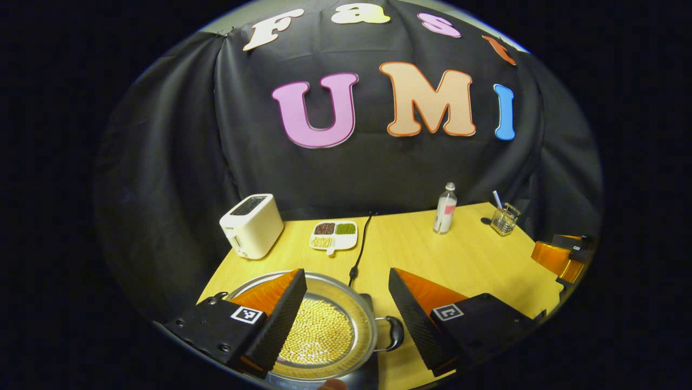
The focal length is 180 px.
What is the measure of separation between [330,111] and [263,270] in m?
0.618

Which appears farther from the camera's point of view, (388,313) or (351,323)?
(388,313)

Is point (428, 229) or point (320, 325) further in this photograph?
point (428, 229)

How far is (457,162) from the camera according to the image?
22.37 inches

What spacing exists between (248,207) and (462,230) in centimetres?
73.9

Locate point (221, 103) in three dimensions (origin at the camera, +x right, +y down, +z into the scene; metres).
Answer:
(-0.532, -0.458, 0.489)

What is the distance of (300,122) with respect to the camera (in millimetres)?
543

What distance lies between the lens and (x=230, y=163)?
614 mm

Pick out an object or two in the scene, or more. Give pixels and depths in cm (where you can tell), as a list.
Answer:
- black cable (359, 249)
- toaster (251, 225): 43.6 cm
- sectioned dish (333, 235): 55.8 cm

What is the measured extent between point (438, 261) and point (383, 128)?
50.2 centimetres

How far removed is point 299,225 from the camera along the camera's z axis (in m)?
0.656

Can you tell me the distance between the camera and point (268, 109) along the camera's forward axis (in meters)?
0.520

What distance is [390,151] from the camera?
57.1cm

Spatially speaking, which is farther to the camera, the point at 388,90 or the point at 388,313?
the point at 388,90

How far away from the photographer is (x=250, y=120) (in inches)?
21.22

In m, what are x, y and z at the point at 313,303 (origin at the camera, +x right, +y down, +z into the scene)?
(-0.065, 0.242, 0.283)

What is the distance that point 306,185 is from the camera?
662mm

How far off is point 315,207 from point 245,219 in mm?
326
